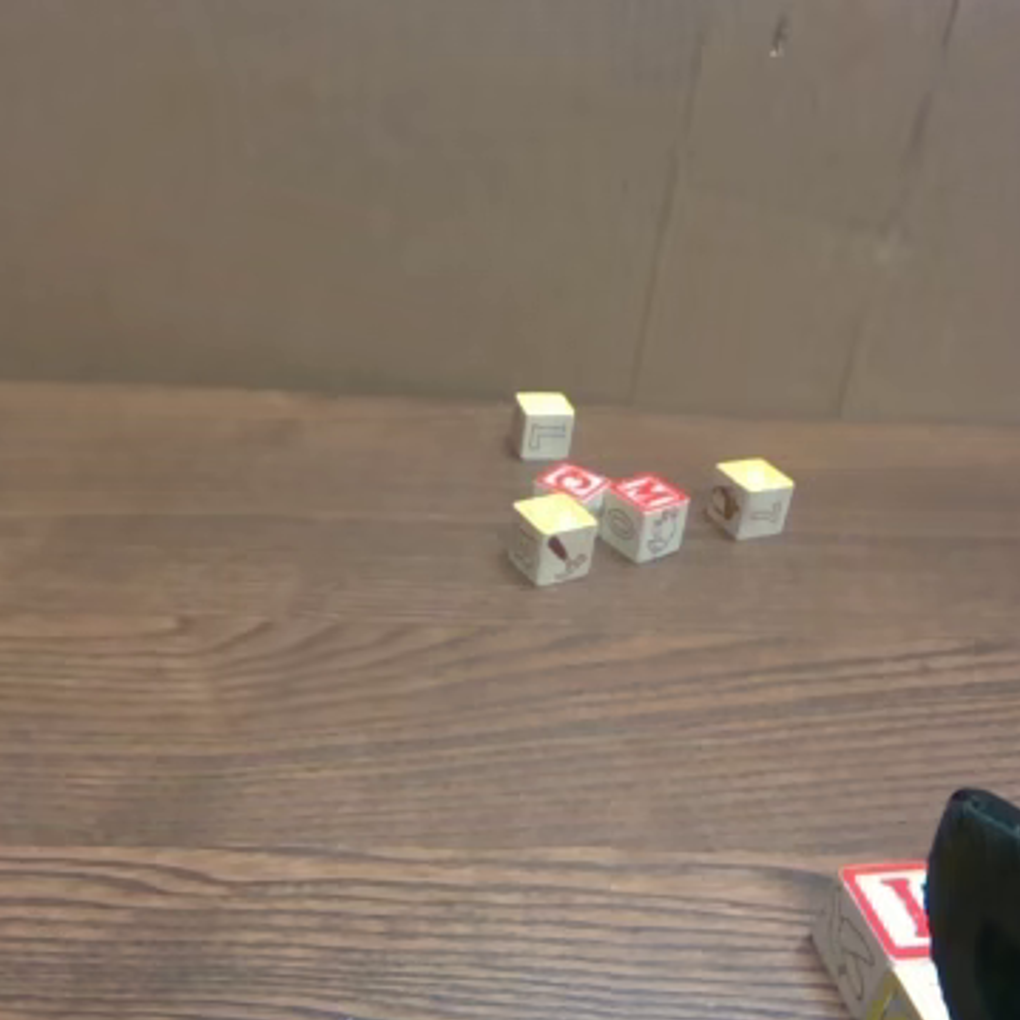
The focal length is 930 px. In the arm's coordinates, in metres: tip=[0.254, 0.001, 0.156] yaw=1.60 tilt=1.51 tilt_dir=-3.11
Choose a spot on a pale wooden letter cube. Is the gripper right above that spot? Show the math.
Pale wooden letter cube: pixel (552, 538)
Spot straight below the gripper: below the image
Gap right in the image: about 0.065 m
Gap up in the image: about 0.296 m
Image right, in the arm's axes = (cos(yaw), sin(yaw)) = (cos(1.60), sin(1.60)) = (-0.029, 1.000)
Image up, in the arm's axes = (-sin(yaw), cos(yaw)) = (-1.000, -0.029)
Move = gap right * image right + gap up * image up = 0.065 * (-0.029, 1.000) + 0.296 * (-1.000, -0.029) = (-0.298, 0.056) m
New position = tip + move = (0.254, 0.001) + (-0.298, 0.056) = (-0.044, 0.057) m
Length of the move = sqrt((-0.298)^2 + 0.056^2) = 0.303 m
Lined up (within 0.02 m)? 0.303 >= 0.02, so no
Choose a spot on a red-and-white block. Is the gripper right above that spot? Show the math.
Red-and-white block: pixel (873, 941)
Spot straight below the gripper: below the image
Gap right in the image: about 0.131 m
Gap up in the image: about 0.092 m
Image right, in the arm's axes = (cos(yaw), sin(yaw)) = (cos(1.60), sin(1.60)) = (-0.029, 1.000)
Image up, in the arm's axes = (-sin(yaw), cos(yaw)) = (-1.000, -0.029)
Move = gap right * image right + gap up * image up = 0.131 * (-0.029, 1.000) + 0.092 * (-1.000, -0.029) = (-0.096, 0.128) m
New position = tip + move = (0.254, 0.001) + (-0.096, 0.128) = (0.158, 0.129) m
Length of the move = sqrt((-0.096)^2 + 0.128^2) = 0.160 m
Lined up (within 0.02 m)? 0.160 >= 0.02, so no
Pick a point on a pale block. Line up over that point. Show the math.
Pale block: pixel (646, 501)
Spot straight below the gripper: below the image
Gap right in the image: about 0.114 m
Gap up in the image: about 0.329 m
Image right, in the arm's axes = (cos(yaw), sin(yaw)) = (cos(1.60), sin(1.60)) = (-0.029, 1.000)
Image up, in the arm's axes = (-sin(yaw), cos(yaw)) = (-1.000, -0.029)
Move = gap right * image right + gap up * image up = 0.114 * (-0.029, 1.000) + 0.329 * (-1.000, -0.029) = (-0.332, 0.104) m
New position = tip + move = (0.254, 0.001) + (-0.332, 0.104) = (-0.078, 0.105) m
Length of the move = sqrt((-0.332)^2 + 0.104^2) = 0.348 m
Lined up to begin with (within 0.02 m)? 0.348 >= 0.02, so no
